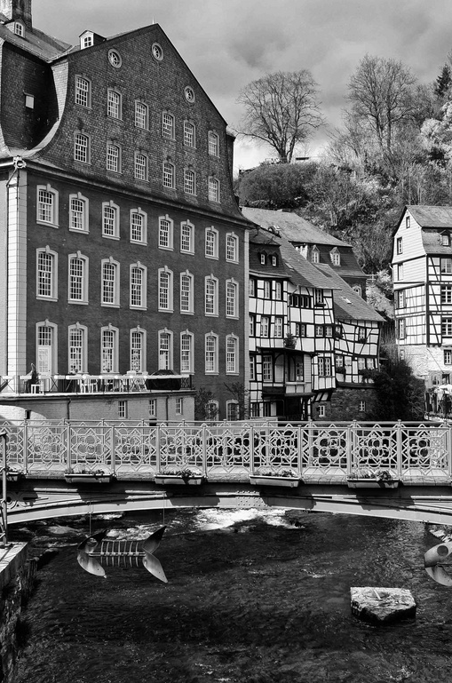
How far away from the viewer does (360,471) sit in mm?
16105

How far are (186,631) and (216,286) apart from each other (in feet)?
93.8

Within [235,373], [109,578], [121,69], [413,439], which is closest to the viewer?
[413,439]

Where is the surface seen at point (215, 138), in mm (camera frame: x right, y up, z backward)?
(-642, 12213, -46763)

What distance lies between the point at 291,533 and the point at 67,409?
1004cm

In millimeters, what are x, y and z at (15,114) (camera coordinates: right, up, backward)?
(-9540, 10307, -35135)

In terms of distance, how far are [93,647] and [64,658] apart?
0.84 metres

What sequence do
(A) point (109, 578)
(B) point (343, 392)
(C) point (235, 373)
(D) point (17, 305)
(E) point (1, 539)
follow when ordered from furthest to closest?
1. (B) point (343, 392)
2. (C) point (235, 373)
3. (D) point (17, 305)
4. (A) point (109, 578)
5. (E) point (1, 539)

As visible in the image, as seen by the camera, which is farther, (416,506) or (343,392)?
(343,392)

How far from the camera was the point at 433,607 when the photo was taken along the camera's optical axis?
68.5 ft

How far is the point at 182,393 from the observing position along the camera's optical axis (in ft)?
127

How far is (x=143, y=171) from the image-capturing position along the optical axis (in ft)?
134

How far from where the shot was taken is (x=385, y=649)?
59.4 ft

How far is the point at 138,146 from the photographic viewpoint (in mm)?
40693

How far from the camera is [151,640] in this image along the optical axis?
18.6 meters

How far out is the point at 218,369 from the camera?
4528 cm

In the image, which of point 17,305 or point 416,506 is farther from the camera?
point 17,305

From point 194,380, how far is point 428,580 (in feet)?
72.0

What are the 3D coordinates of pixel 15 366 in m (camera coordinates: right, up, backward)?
(-8.70, -1.02, -32.19)

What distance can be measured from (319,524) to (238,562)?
6892 millimetres

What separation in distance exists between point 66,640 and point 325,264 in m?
48.9

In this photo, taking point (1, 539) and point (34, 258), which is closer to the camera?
point (1, 539)

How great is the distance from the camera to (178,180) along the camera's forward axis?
143ft
